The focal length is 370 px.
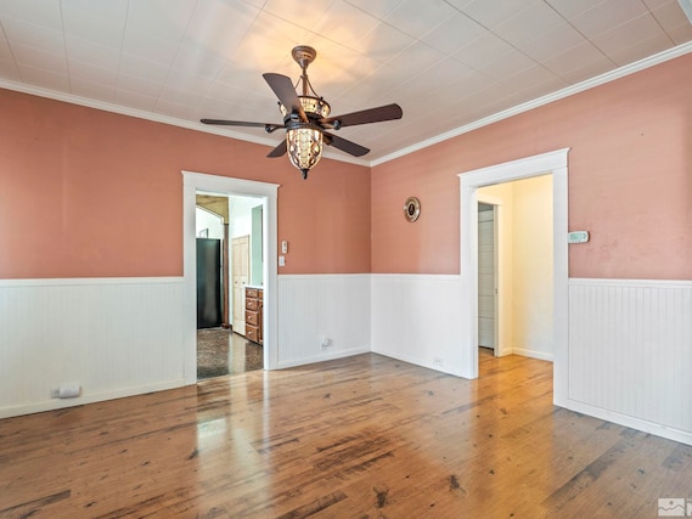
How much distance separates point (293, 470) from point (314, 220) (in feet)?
10.9

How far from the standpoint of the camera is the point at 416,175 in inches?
192

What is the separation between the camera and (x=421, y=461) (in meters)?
2.44

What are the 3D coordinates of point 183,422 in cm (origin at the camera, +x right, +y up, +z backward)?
(-136, -136, -304)

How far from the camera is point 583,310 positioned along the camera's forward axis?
10.6 ft

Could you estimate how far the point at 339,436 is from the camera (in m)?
2.78

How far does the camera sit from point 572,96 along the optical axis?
10.9 ft

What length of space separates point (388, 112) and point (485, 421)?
256 centimetres

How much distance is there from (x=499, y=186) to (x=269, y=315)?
12.1 ft

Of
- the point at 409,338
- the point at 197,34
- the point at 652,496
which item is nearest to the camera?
the point at 652,496

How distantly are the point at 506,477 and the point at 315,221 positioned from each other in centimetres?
364

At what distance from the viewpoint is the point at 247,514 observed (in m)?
1.91

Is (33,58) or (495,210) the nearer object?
(33,58)

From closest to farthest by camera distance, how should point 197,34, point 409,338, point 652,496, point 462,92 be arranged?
point 652,496 → point 197,34 → point 462,92 → point 409,338

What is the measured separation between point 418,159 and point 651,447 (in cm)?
367

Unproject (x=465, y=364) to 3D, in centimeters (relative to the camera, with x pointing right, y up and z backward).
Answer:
(138, -121, -425)

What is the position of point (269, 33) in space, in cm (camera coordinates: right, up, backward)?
(-52, 153, -248)

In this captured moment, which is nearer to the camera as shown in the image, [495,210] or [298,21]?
[298,21]

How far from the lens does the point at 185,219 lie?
401 centimetres

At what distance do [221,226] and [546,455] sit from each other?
721 cm

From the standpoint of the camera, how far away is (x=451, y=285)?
443 cm

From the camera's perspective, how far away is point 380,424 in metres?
2.99

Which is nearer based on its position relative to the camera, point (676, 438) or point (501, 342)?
point (676, 438)
